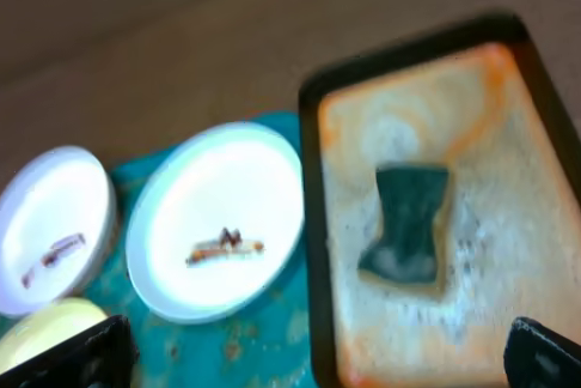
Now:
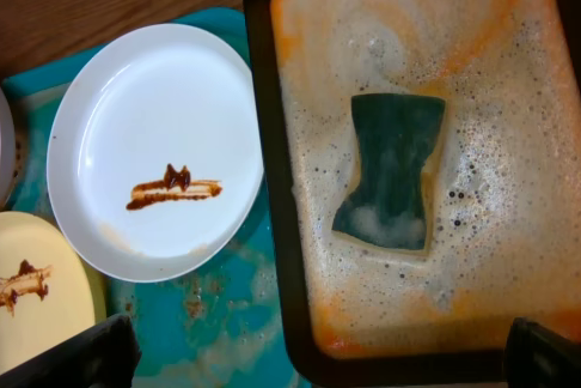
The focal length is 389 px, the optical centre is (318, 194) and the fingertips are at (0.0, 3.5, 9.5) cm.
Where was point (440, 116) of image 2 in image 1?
[445, 180]
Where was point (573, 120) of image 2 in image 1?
[557, 183]
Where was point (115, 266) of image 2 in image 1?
[169, 309]
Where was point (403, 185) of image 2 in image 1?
[417, 231]
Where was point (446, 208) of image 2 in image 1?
[456, 255]
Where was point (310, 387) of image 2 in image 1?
out of view
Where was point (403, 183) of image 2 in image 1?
[417, 230]
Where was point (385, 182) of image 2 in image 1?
[402, 229]
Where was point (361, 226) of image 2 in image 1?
[382, 265]
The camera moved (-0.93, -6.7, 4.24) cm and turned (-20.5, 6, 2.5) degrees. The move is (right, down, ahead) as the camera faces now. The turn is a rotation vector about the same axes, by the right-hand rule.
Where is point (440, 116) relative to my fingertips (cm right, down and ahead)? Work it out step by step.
In image 1: (445, 180)
Lens distortion: small
Without the rotation = (445, 180) rotated by (20.5, -6, -2.5) degrees = (405, 30)
Shift in y = 30 - 116 = -86 px
Pixels from centre = 30 - 194 = -164 px
Depth = (focal length * move down - pixels from centre * move ahead) / shift = (389 * (-6.7) - (-164) * 4.24) / (-86) = (-2606.3 - (-695.36)) / (-86) = -1910.94 / (-86) = 22.2 cm
Right of the camera = (x - centre x) * depth / focal length = (440 - 318) * 22.2 / 389 = 7.0 cm
Down from the camera = (y - centre y) * depth / focal length = (116 - 194) * 22.2 / 389 = -4.5 cm
From the fingertips = (right, down, depth) - fingertips = (7.0, -4.5, 22.2) - (0.0, 3.5, 9.5) = (7.0, -8.0, 12.7) cm
Would the fingertips close on that exact spot? no
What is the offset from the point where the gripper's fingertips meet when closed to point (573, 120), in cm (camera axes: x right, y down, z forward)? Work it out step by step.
In image 1: (557, 183)
Lens distortion: small
Without the rotation = (557, 183) rotated by (20.5, -6, -2.5) degrees = (517, 31)
Shift in y = 31 - 120 = -89 px
Pixels from centre = 31 - 194 = -163 px
Depth = (focal length * move down - pixels from centre * move ahead) / shift = (389 * (-6.7) - (-163) * 4.24) / (-89) = (-2606.3 - (-691.12)) / (-89) = -1915.18 / (-89) = 21.5 cm
Right of the camera: about 14.2 cm
Down from the camera: about -4.2 cm
From the fingertips = (right, down, depth) - fingertips = (14.2, -4.2, 21.5) - (0.0, 3.5, 9.5) = (14.2, -7.7, 12.0) cm
Would the fingertips close on that exact spot? no
